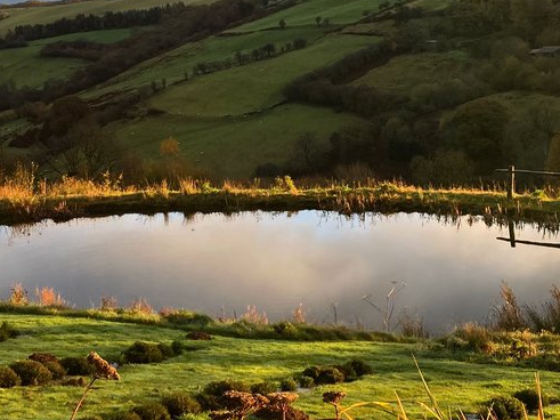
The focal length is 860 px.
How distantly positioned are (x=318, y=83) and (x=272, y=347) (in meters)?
44.0

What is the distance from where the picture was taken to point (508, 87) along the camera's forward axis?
5483 cm

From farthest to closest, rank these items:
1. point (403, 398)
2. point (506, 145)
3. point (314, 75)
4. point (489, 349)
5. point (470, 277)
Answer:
point (314, 75) > point (506, 145) > point (470, 277) > point (489, 349) > point (403, 398)

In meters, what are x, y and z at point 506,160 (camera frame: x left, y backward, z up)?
(-11.94, -44.83, 2.63)

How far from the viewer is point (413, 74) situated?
5704cm

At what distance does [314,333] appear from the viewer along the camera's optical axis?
1387cm

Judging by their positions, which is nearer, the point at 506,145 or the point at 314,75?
the point at 506,145

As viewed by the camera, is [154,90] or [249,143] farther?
[154,90]

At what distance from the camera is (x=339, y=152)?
46435mm

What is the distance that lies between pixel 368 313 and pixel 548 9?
58421 mm

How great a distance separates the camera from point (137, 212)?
2665 cm

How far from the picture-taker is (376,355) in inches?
470

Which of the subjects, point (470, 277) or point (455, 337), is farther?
point (470, 277)

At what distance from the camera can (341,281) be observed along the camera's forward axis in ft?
59.8

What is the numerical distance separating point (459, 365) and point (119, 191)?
63.7ft

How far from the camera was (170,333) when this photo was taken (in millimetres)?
13318

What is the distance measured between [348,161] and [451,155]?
6.07m

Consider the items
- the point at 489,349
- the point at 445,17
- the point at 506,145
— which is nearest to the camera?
the point at 489,349

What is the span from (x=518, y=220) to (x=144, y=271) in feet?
34.0

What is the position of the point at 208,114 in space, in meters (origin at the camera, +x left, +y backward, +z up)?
(4.49, -53.63, 6.01)

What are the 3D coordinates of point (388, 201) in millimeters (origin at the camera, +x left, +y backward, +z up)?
(-3304, -26109, 282)

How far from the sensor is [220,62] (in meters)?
66.7

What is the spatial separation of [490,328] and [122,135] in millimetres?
38965
